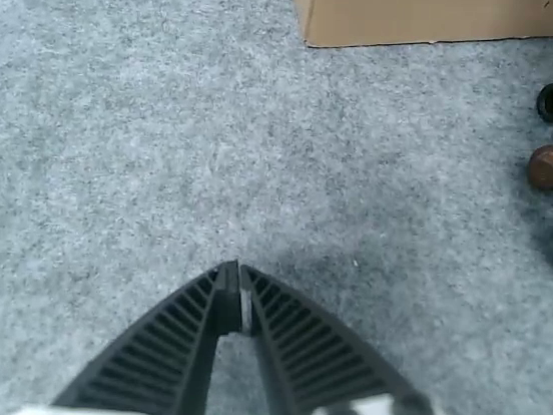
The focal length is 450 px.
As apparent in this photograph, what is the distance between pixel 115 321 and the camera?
0.165 m

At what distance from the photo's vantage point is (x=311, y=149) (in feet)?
0.665

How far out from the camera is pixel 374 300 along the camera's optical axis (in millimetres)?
178

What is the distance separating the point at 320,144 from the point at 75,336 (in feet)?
0.411

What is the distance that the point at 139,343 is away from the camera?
0.096 metres

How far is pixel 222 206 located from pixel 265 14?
0.113 m

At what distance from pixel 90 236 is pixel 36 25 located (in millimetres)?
116

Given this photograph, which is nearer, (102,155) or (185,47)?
(102,155)

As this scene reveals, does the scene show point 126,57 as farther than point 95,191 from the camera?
Yes

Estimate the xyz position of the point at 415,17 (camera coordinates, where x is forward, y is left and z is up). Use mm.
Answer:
(217, -67, 91)

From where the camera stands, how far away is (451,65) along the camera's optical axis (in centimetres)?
23.2

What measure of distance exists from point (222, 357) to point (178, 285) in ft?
0.103

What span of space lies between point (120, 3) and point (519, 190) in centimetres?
21.3

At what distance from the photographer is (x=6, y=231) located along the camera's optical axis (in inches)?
6.86

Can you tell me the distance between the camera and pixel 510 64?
0.773ft

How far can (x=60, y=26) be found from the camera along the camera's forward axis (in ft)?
0.715

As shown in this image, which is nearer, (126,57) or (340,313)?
(340,313)

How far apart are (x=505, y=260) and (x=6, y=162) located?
210 millimetres

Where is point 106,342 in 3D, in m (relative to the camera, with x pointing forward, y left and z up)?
(0.162, 0.061, -0.048)

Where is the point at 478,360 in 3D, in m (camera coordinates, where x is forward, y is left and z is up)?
(0.172, -0.075, -0.057)

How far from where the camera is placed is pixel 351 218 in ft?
0.627
